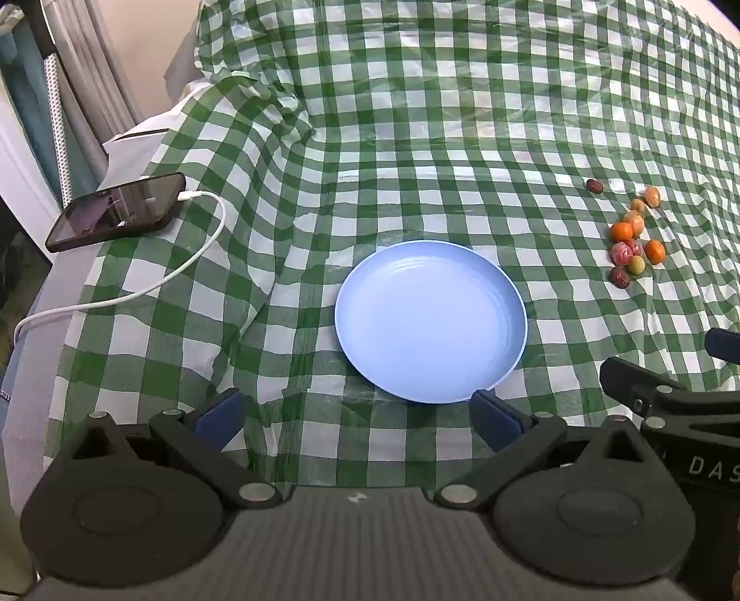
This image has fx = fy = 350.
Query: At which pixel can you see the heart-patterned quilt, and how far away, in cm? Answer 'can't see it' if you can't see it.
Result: can't see it
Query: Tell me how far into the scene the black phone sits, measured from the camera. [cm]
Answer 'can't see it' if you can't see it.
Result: ~25.5 cm
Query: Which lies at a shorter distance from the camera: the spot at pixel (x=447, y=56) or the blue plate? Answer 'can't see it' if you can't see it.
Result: the blue plate
